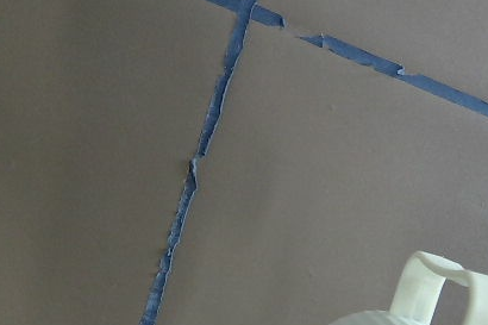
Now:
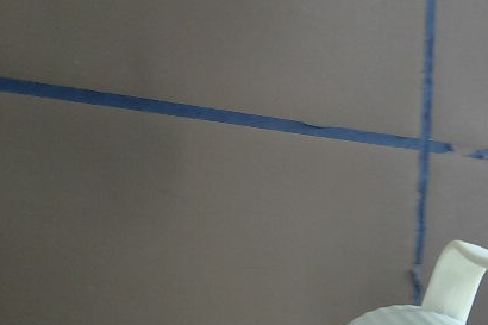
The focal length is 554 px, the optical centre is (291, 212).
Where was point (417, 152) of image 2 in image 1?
[234, 16]
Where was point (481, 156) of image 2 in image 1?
[319, 43]
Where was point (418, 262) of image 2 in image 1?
[201, 152]
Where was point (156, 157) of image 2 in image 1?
out of view
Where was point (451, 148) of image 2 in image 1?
[282, 22]
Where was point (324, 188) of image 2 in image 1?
[92, 27]
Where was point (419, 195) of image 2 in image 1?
[224, 71]
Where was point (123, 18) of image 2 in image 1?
out of view
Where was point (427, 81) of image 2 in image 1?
out of view
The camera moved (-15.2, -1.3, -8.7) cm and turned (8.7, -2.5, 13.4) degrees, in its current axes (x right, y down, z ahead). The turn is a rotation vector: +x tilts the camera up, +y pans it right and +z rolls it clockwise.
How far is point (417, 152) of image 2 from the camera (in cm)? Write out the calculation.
Same point in image 1: (234, 16)
Lens distortion: small
Without the rotation = (234, 16) rotated by (-8.7, 2.5, -13.4) degrees = (227, 121)
Shift in x = 227 - 417 = -190 px
Pixels from centre = 227 - 291 = -64 px
Depth = (focal length * move right - pixels from centre * move ahead) / shift = (554 * (-15.2) - (-64) * (-8.7)) / (-190) = (-8420.8 - 556.8) / (-190) = -8977.6 / (-190) = 47.3 cm
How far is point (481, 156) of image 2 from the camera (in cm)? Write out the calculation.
Same point in image 1: (319, 43)
Lens distortion: small
Without the rotation = (319, 43) rotated by (-8.7, 2.5, -13.4) degrees = (313, 126)
Shift in x = 313 - 481 = -168 px
Pixels from centre = 313 - 291 = 22 px
Depth = (focal length * move right - pixels from centre * move ahead) / shift = (554 * (-15.2) - 22 * (-8.7)) / (-168) = (-8420.8 - (-191.4)) / (-168) = -8229.4 / (-168) = 49.0 cm
